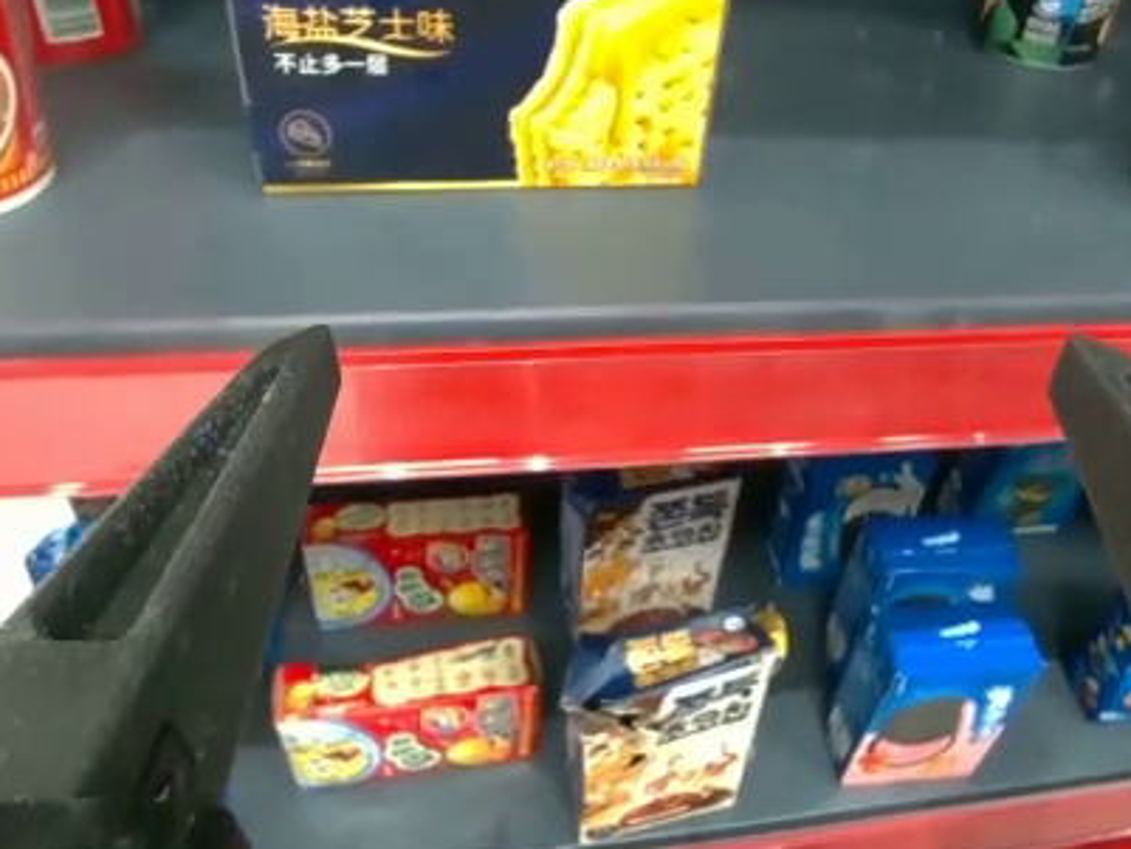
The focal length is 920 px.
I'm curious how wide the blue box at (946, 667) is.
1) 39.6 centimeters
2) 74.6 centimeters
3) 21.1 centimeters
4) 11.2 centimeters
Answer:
4
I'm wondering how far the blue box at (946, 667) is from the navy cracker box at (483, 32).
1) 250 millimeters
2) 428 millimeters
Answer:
2
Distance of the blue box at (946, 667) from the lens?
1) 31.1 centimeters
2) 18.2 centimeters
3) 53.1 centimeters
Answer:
3
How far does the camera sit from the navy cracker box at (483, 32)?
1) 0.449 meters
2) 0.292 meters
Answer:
2
